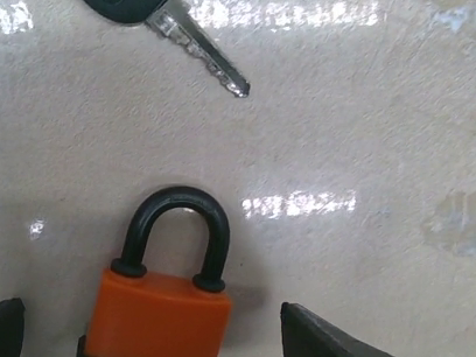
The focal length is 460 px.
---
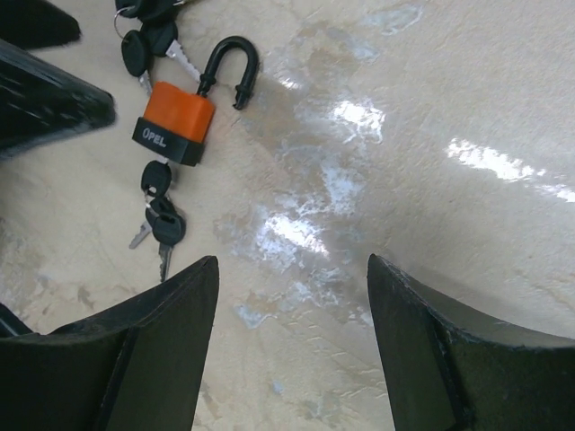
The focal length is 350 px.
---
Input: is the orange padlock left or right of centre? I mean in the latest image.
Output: left
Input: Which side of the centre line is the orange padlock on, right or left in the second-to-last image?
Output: left
